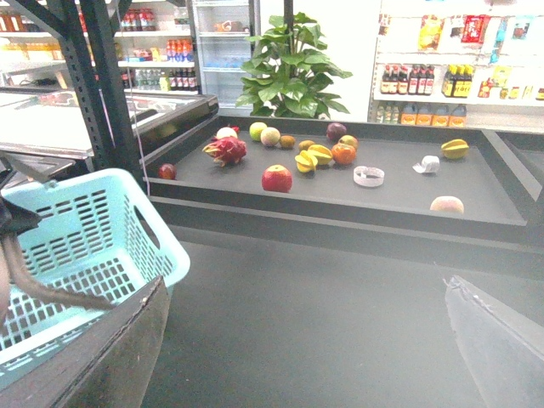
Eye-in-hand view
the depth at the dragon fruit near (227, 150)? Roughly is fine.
120 cm

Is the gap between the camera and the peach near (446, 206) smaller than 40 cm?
no

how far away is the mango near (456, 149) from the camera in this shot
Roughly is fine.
122 cm

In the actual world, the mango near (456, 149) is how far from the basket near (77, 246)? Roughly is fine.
122 cm

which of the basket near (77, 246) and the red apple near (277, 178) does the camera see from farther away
the red apple

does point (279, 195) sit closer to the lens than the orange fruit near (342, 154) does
yes

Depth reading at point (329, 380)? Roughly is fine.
52 cm

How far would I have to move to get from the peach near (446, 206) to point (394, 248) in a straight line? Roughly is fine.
25 cm

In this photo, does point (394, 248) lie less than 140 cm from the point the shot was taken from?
yes

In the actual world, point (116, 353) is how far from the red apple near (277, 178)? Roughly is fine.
96 cm

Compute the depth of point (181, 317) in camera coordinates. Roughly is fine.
64 cm

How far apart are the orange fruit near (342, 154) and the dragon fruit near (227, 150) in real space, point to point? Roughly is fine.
41 cm

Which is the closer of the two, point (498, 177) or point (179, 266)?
point (179, 266)

